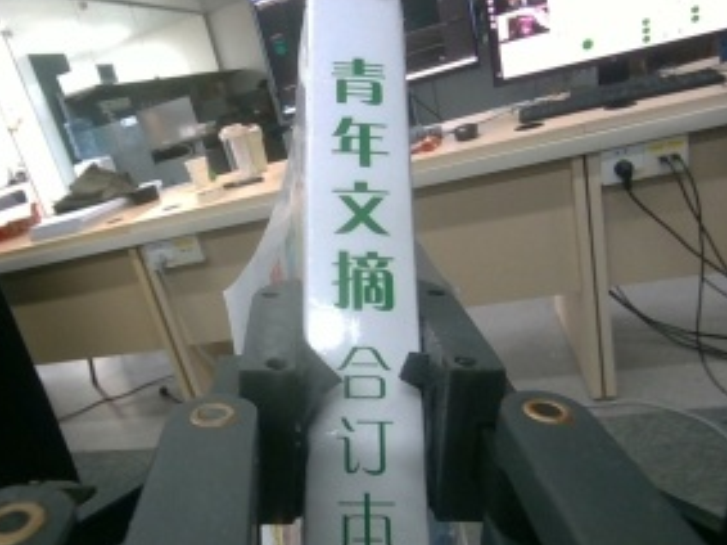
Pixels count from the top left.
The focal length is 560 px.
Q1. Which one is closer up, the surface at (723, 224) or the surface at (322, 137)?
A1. The surface at (322, 137).

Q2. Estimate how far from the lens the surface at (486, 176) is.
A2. ~1.35 meters.

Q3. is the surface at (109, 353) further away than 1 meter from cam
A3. Yes.

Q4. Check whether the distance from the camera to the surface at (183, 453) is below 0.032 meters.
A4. No.

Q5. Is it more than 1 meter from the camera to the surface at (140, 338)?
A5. Yes.

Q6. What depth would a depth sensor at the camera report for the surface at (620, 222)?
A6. ~1.38 meters.

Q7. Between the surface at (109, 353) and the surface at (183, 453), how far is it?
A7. ~1.82 meters.

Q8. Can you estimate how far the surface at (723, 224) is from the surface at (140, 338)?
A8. ~1.55 meters.

